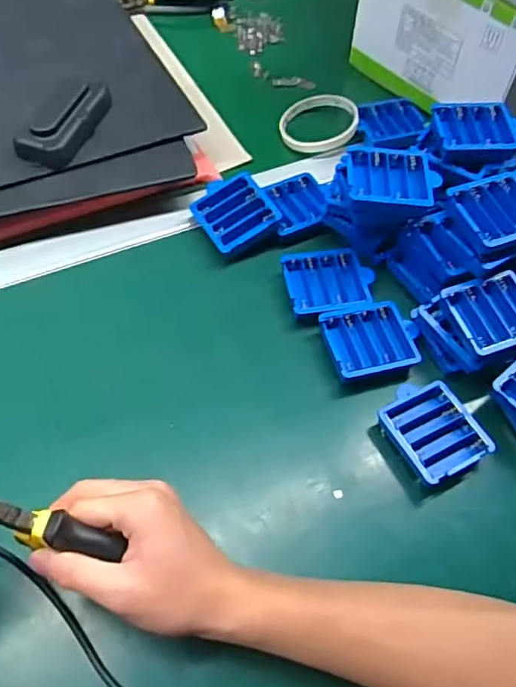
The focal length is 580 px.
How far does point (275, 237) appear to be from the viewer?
0.54 metres

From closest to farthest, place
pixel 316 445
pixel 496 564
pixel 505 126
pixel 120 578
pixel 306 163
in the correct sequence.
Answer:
pixel 120 578 → pixel 496 564 → pixel 316 445 → pixel 505 126 → pixel 306 163

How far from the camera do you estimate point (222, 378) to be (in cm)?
45.2

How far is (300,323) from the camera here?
496mm

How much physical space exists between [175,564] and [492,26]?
0.55m

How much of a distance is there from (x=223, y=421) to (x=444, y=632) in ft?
0.69

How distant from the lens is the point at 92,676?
34.3cm

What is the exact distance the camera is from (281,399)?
1.481 ft

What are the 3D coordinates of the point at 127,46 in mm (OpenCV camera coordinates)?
(-134, -305, 627)

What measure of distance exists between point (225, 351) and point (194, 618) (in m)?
0.21

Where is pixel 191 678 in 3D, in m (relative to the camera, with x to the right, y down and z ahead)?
(-0.041, 0.207, 0.346)

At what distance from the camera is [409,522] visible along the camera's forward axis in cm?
40.7

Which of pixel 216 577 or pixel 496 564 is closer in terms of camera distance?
pixel 216 577

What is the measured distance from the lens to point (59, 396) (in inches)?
17.67

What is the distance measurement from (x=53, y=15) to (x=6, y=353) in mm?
412

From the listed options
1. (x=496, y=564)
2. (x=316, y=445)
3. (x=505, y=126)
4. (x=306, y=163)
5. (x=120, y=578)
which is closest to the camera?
(x=120, y=578)

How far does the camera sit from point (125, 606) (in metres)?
0.31

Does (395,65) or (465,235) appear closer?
(465,235)

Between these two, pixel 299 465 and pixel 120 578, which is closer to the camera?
pixel 120 578

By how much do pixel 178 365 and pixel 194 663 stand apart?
0.702 feet

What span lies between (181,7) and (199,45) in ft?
0.21

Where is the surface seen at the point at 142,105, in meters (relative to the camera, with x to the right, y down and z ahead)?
(-0.110, -0.226, 0.574)

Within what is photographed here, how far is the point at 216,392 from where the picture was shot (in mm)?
448
